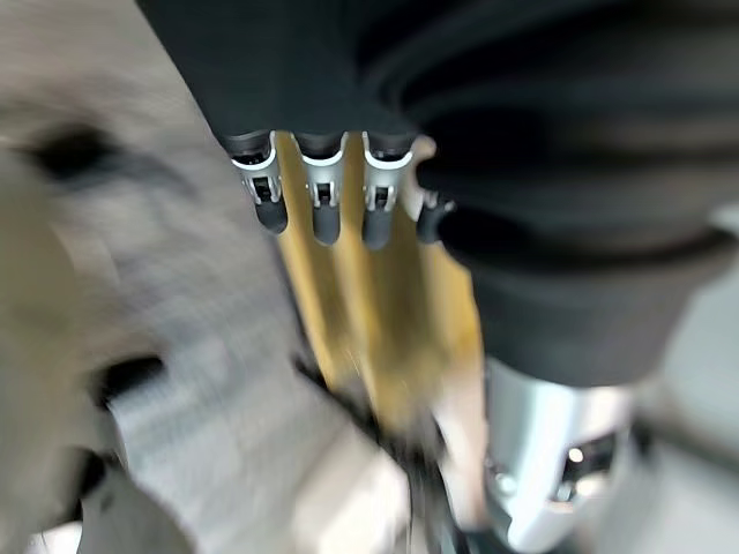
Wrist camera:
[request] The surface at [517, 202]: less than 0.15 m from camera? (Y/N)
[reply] Y.
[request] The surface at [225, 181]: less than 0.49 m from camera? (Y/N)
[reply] N.
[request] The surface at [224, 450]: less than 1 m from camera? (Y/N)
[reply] Y.
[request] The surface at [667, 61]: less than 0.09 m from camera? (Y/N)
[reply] Y.
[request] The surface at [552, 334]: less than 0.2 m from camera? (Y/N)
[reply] Y.
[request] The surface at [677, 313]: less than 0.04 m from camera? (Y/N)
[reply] N.
